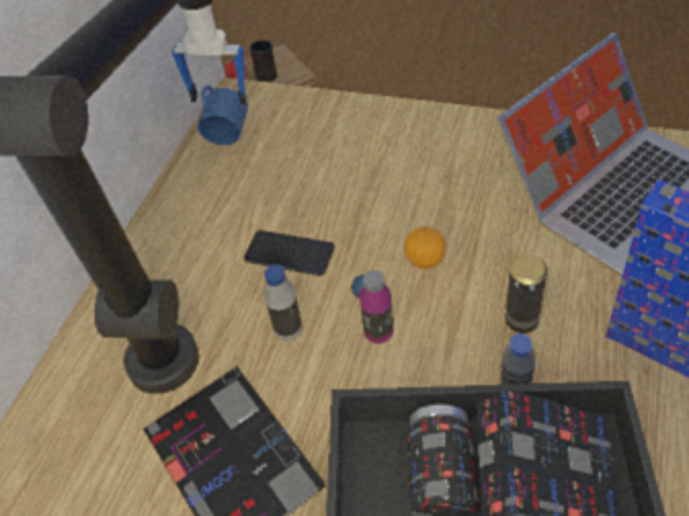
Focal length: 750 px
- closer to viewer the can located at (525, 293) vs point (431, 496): point (431, 496)
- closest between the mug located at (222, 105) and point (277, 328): point (277, 328)
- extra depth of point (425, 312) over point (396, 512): 19.2cm
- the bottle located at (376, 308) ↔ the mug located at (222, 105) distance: 54.9cm
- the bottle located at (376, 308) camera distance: 110.5cm
